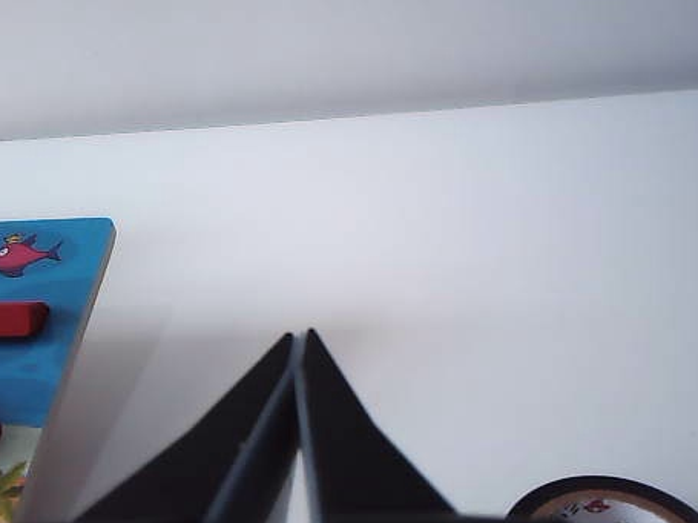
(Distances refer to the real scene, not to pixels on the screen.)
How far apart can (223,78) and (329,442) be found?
513 mm

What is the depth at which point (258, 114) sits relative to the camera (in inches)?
23.04

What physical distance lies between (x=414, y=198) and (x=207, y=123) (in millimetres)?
250

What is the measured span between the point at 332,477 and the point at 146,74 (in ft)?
1.763

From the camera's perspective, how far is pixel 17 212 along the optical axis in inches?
17.93

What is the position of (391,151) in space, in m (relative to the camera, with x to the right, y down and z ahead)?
(0.030, -0.077, 0.485)

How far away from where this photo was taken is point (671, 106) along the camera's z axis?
0.499 m

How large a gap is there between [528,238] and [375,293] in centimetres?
9.0

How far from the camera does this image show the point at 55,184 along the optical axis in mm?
488

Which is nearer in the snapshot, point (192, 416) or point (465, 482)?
point (465, 482)

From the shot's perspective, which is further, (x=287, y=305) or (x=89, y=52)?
(x=89, y=52)

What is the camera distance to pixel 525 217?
384 millimetres

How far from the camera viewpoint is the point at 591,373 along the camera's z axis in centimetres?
27.3

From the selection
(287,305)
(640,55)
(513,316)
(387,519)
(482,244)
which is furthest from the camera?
(640,55)

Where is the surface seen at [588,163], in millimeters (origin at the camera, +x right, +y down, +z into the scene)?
(148, -61, 433)

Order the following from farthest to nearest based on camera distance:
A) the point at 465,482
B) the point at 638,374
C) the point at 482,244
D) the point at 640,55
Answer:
the point at 640,55 > the point at 482,244 > the point at 638,374 > the point at 465,482

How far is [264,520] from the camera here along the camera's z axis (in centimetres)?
10.9

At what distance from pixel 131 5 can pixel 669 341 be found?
1.485ft

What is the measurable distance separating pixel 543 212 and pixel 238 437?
0.317 m

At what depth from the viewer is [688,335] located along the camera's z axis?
286 mm

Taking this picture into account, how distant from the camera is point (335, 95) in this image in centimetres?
57.4

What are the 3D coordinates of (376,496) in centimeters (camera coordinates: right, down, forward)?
(0.3, 2.8, 8.6)

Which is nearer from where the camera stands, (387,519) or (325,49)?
(387,519)
